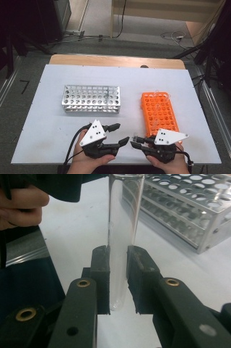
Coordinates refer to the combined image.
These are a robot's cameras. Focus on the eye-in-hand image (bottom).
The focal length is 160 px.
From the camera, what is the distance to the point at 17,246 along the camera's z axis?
1.28m

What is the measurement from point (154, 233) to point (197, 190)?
9.3cm

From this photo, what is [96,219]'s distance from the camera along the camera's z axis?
34.2cm

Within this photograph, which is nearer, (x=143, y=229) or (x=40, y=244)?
(x=143, y=229)

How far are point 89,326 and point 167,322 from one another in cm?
3.5

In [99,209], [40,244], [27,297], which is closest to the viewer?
[27,297]

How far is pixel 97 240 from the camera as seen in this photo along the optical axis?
0.29 m

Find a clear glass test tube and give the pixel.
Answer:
(121,239)

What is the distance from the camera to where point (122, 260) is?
0.09m

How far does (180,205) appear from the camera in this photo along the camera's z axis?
25.0cm

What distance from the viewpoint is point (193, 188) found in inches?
9.62

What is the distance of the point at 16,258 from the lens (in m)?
1.20

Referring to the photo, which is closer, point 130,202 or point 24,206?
point 130,202

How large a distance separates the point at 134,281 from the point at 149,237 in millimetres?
216

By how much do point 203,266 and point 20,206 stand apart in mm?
249

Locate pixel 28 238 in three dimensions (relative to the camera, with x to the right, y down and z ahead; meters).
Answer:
(-0.767, -0.194, 1.335)

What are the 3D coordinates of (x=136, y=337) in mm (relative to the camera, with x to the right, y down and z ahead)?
(23, 86, 178)

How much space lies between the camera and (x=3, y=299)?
0.26 m
